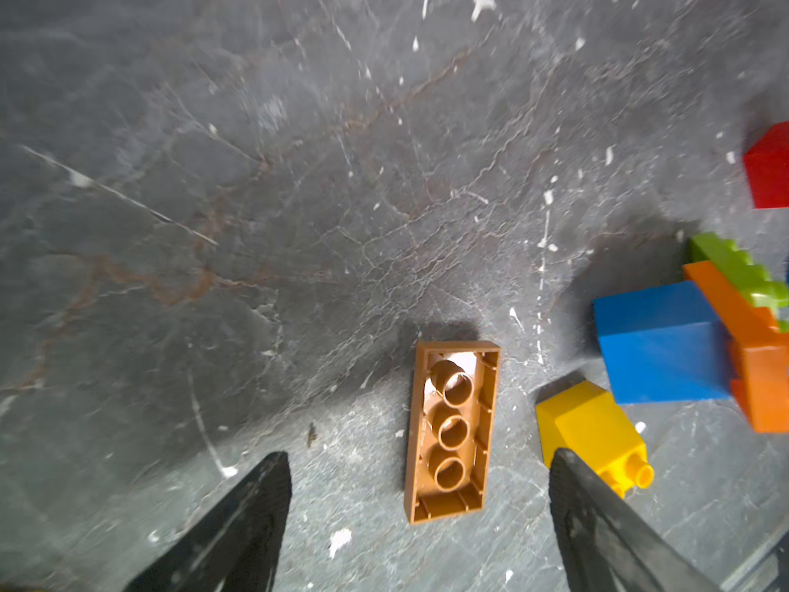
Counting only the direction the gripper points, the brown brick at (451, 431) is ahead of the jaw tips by 2.9 centimeters.
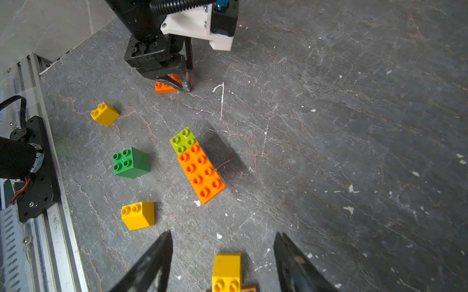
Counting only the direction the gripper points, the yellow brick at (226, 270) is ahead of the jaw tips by 4.7 centimeters.
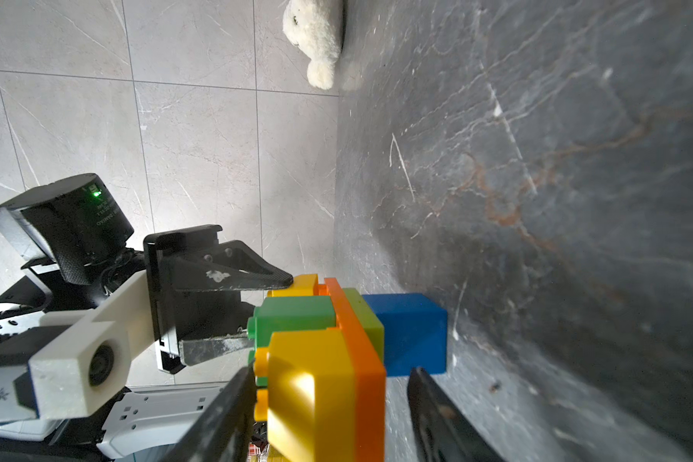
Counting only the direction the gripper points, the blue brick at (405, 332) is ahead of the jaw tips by 3.9 centimeters.
